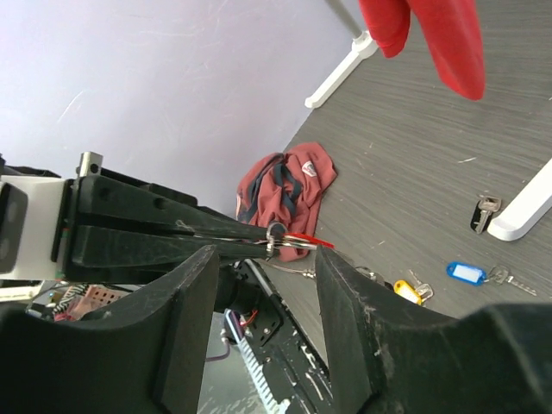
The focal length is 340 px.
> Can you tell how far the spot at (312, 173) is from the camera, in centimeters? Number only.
68.1
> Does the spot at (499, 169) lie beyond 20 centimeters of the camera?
Yes.
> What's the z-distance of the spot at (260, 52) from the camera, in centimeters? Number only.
77.6
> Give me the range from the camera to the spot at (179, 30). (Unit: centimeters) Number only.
69.4
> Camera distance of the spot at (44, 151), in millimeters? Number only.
701
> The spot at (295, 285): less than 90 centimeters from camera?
Yes.
